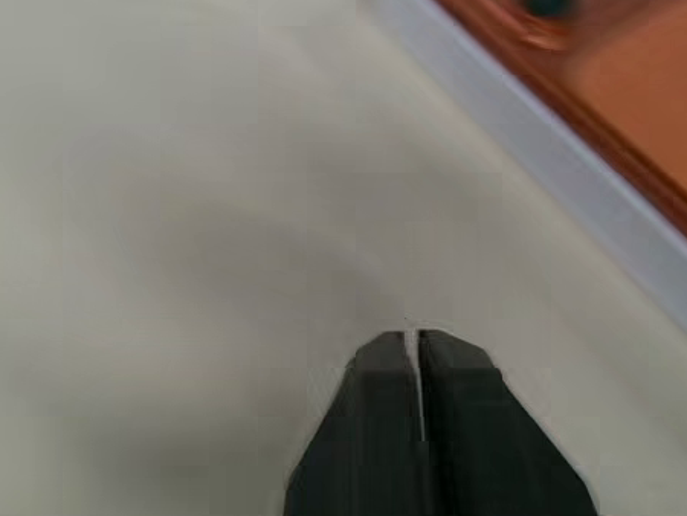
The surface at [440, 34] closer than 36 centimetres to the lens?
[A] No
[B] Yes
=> B
